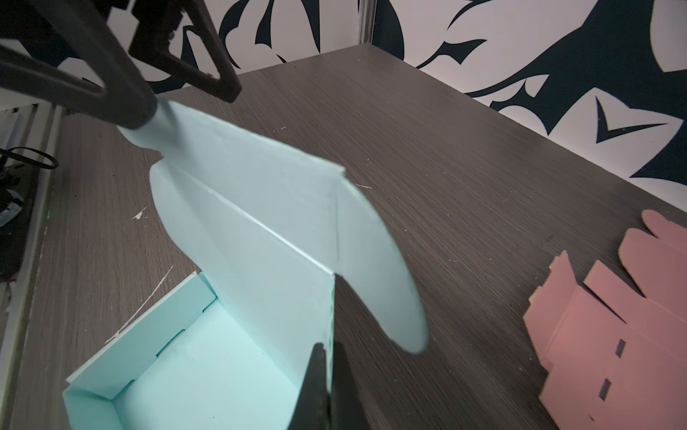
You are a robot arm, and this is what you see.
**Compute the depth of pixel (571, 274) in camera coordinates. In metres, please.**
Pixel (571, 274) sits about 0.234 metres away.

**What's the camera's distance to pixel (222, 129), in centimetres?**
Approximately 8.4 centimetres.

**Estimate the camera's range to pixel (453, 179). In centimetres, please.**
34.3 centimetres from the camera.

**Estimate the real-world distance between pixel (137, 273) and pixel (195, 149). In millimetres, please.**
About 228 millimetres.

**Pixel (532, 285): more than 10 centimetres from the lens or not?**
yes

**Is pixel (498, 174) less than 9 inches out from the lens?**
no

